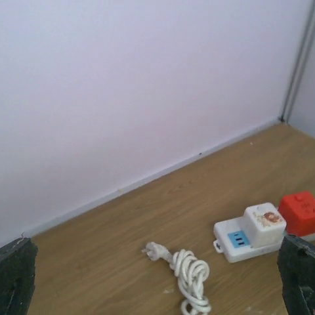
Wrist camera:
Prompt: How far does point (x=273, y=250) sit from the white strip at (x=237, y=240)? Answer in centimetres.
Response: approx. 7.4 centimetres

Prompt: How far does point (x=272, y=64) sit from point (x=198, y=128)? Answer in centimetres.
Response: approx. 29.2 centimetres

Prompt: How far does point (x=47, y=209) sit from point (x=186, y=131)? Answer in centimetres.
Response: approx. 39.7 centimetres

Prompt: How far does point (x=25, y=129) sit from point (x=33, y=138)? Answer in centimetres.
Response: approx. 2.2 centimetres

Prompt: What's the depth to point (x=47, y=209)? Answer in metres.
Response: approx. 0.576 metres

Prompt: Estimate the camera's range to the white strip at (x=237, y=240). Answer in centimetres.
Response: approx. 49.5 centimetres

